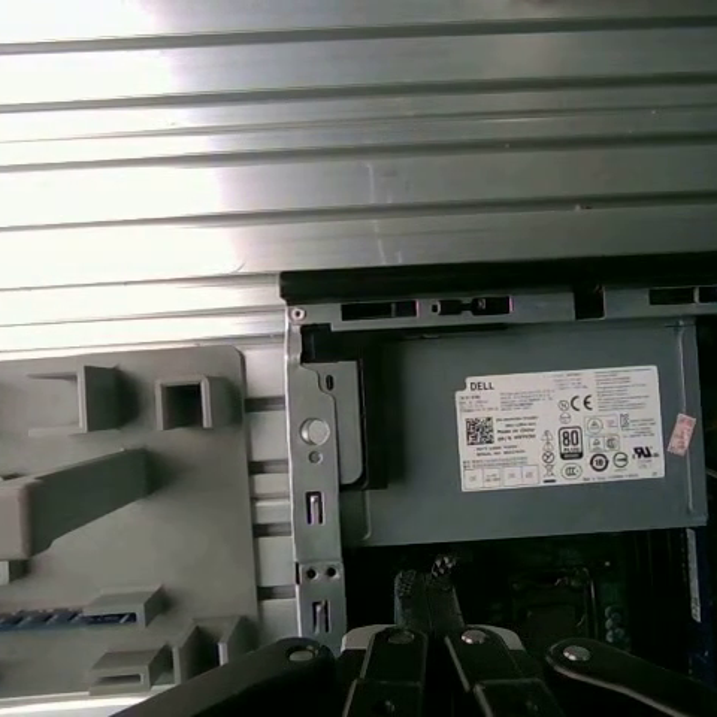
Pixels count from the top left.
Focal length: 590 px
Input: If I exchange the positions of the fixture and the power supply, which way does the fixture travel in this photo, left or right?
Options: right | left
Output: right
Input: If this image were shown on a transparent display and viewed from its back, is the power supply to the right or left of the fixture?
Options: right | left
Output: left
